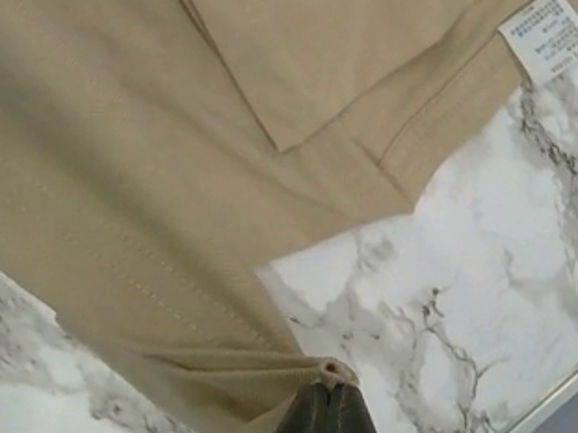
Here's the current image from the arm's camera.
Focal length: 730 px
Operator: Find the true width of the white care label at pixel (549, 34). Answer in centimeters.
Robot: Roughly 3.1 centimeters
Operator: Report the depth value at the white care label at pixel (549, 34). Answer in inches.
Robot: Roughly 11.9 inches
